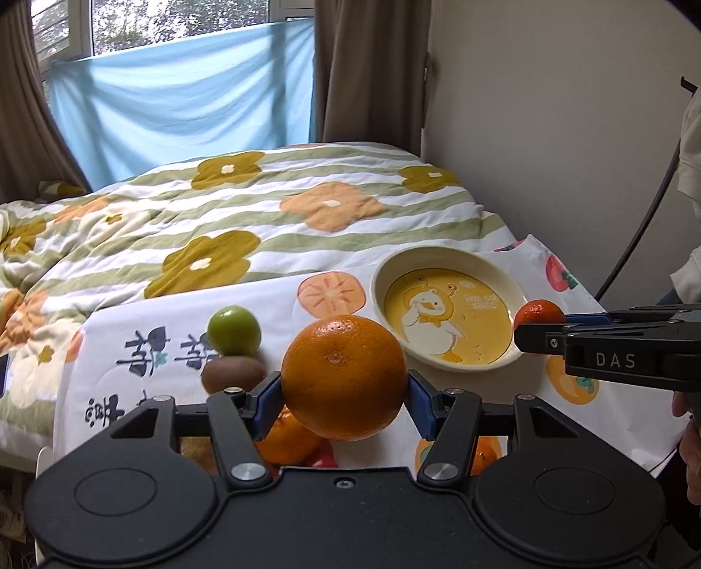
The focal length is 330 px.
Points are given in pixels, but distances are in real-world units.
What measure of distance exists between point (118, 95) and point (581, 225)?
1908 mm

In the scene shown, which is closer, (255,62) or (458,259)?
(458,259)

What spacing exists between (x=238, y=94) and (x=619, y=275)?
5.427 feet

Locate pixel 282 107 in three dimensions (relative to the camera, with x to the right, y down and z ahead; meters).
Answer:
(-0.303, -0.959, 1.365)

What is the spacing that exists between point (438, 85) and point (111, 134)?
1.54m

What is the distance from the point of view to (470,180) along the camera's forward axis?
120.7 cm

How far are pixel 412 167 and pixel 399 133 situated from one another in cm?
45.2

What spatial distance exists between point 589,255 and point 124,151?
1937mm

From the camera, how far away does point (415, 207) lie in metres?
0.93

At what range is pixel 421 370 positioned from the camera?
1.081 ft

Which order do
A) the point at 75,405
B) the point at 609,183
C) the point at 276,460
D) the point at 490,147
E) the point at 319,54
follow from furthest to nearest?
the point at 319,54 → the point at 490,147 → the point at 609,183 → the point at 75,405 → the point at 276,460

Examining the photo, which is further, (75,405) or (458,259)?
(458,259)

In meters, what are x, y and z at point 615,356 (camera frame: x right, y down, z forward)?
(0.109, 0.021, 0.096)

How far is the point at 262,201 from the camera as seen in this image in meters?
0.92

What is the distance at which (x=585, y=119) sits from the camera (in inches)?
24.36

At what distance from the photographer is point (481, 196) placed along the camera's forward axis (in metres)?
1.18

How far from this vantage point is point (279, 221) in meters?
0.84

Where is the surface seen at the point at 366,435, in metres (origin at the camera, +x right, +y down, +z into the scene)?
(0.009, 0.054, 0.128)

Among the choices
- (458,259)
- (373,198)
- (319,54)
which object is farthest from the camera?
(319,54)

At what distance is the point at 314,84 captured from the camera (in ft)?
4.14

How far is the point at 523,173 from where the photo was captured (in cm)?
93.1

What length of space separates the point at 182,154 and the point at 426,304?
1.48 metres

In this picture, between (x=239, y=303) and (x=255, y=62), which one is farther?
(x=255, y=62)
